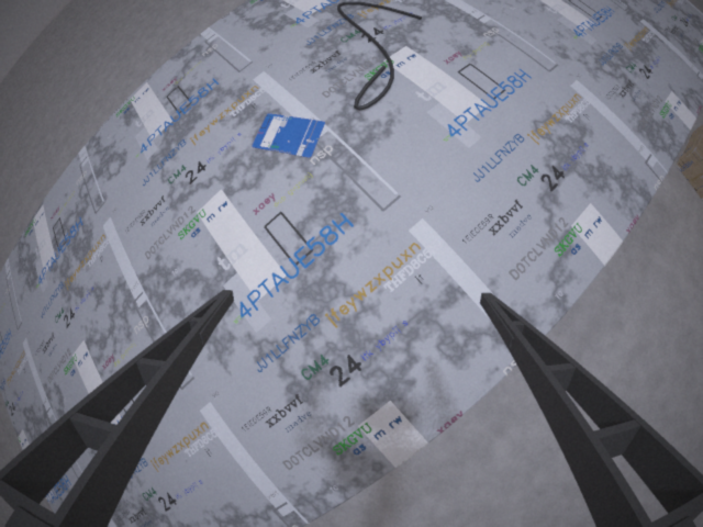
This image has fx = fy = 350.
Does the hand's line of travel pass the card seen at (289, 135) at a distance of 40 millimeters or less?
No.
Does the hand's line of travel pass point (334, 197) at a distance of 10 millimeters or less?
No.
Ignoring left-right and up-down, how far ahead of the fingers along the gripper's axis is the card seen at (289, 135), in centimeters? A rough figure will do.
33 centimeters.
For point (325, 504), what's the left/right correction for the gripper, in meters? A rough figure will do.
0.03 meters to the left.
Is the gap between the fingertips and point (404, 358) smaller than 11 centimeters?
No.
